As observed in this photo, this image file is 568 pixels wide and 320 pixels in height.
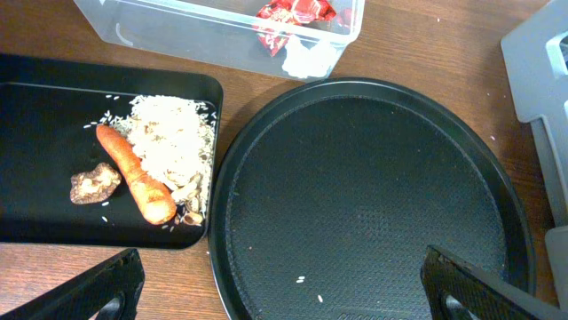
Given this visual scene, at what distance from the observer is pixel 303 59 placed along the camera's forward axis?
33.3 cm

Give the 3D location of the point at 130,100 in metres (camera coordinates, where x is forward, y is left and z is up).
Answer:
(0.330, 0.177, 0.069)

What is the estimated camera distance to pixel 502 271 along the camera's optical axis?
331 millimetres

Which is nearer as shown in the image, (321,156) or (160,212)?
(160,212)

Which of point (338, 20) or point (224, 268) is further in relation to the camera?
point (338, 20)

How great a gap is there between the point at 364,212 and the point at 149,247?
0.226 metres

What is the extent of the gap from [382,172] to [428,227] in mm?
81

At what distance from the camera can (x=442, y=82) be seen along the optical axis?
422 mm

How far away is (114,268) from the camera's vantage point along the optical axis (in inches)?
3.15

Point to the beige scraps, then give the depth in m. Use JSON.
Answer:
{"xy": [173, 147], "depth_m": 0.297}

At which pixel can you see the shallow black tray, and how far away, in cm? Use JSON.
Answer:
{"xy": [53, 116], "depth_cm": 30.9}

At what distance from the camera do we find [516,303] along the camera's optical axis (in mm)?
59

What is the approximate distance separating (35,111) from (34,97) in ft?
0.061

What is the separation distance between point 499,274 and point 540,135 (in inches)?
8.08

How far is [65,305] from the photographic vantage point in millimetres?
63

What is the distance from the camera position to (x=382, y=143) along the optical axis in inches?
14.29

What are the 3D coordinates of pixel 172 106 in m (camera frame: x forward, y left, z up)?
(0.329, 0.128, 0.062)

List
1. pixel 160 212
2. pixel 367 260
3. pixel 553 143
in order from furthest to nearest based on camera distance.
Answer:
pixel 553 143
pixel 367 260
pixel 160 212

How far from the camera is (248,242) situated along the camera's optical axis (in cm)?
29.8
